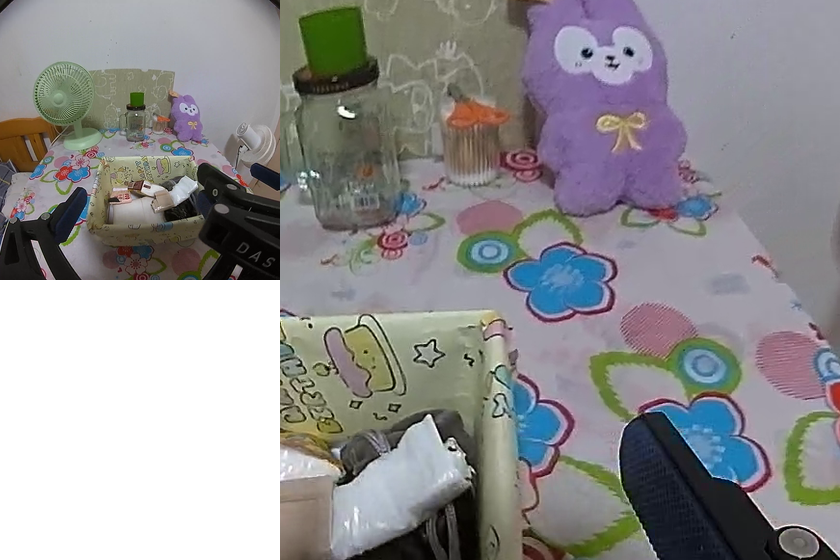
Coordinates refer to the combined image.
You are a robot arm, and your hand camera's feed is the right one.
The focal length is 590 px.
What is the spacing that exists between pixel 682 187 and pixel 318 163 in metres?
0.327

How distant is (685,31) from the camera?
0.590 metres

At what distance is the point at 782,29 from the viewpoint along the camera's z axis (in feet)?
1.991

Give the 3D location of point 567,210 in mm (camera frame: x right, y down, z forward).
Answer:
(7, -59, 511)

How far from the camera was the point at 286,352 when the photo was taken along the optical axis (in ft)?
0.821

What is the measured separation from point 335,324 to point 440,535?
0.105 m

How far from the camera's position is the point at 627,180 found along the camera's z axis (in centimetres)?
50.4

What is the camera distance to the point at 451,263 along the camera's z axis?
17.87 inches

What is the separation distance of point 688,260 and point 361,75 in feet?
0.963

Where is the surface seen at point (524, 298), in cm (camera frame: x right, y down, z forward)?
(-2.5, 1.3, 42.1)

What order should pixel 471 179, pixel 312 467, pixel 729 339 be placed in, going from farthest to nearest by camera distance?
pixel 471 179 → pixel 729 339 → pixel 312 467

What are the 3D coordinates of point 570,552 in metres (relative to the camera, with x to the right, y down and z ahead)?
(0.011, 0.130, 0.266)

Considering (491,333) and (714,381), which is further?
(714,381)

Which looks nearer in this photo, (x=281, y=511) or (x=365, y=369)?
(x=281, y=511)

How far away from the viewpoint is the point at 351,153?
0.448 meters

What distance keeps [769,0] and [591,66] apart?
266 millimetres

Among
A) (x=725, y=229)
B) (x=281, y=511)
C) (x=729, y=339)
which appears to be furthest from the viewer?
(x=725, y=229)

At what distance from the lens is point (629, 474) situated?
0.388 feet

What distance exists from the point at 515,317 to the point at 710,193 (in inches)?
9.99

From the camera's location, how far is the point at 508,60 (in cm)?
57.2

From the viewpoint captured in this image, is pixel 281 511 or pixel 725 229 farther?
pixel 725 229

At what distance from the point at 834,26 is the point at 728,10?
0.153m

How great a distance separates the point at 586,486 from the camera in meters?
0.298
